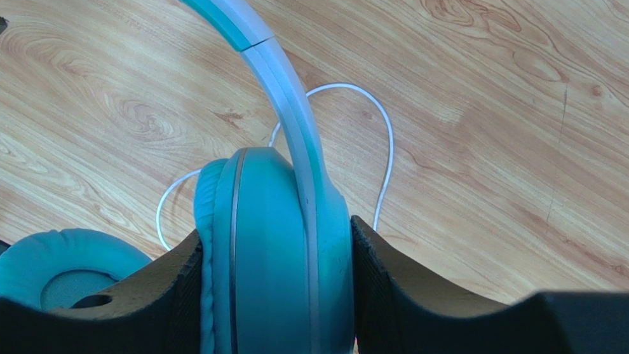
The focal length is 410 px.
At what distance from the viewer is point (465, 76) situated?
13.01 inches

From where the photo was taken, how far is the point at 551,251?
14.57 inches

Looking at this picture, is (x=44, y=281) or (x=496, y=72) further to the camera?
(x=496, y=72)

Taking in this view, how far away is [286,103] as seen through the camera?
0.107 meters

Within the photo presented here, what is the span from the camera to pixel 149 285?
3.08 inches

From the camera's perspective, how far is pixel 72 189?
345mm

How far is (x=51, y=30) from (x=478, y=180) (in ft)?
1.217

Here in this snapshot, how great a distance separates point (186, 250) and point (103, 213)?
294mm

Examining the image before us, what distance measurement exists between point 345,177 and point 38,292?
9.54 inches

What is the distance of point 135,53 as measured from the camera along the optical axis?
0.319m

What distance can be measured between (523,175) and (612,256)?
11.3 cm

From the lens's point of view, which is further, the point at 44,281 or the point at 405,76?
the point at 405,76

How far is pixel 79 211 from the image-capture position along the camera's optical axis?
1.150 ft

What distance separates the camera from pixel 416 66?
328mm

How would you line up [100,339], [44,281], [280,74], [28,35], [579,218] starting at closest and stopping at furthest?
1. [100,339]
2. [280,74]
3. [44,281]
4. [28,35]
5. [579,218]

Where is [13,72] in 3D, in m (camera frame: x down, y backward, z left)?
(-0.086, -0.319, 0.248)

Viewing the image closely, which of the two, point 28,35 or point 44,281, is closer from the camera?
point 44,281

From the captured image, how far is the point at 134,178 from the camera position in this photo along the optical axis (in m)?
0.344

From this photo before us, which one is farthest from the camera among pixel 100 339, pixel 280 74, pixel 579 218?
pixel 579 218

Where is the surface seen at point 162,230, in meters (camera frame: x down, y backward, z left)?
(0.047, -0.357, 0.135)

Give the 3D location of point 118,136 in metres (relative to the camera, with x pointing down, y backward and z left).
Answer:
(-0.034, -0.335, 0.165)

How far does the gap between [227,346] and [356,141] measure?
25.7 centimetres
